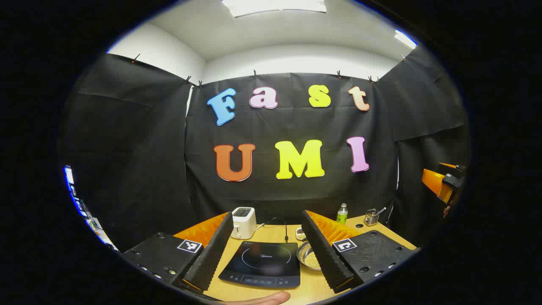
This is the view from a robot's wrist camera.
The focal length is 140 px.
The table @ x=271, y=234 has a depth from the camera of 64.4cm.
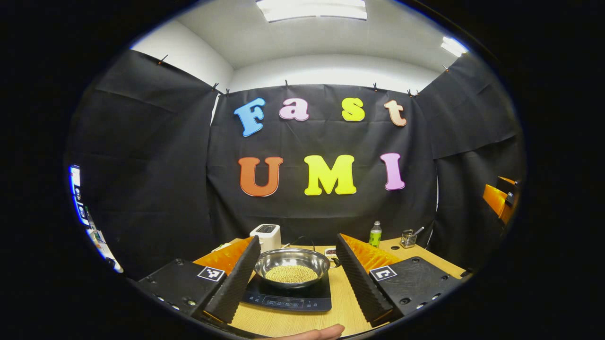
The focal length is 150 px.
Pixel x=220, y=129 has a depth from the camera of 99.3cm.
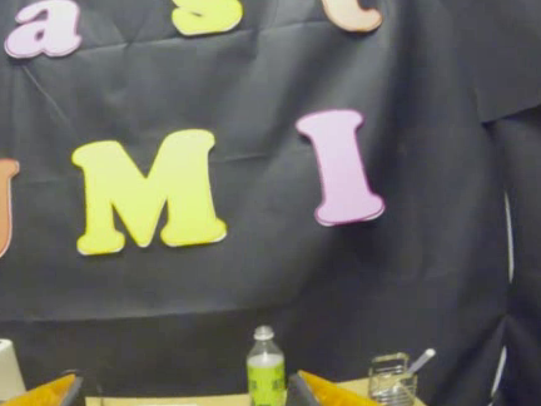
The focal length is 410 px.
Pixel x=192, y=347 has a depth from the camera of 87.0cm.
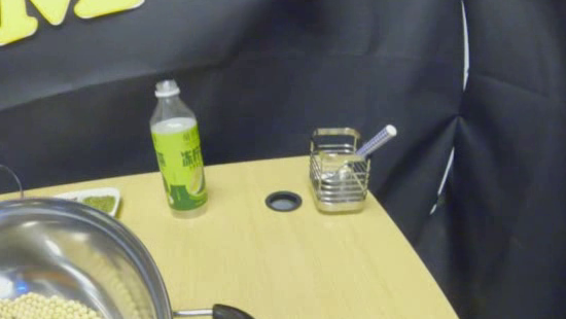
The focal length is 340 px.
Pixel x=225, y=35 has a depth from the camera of 64.0cm.
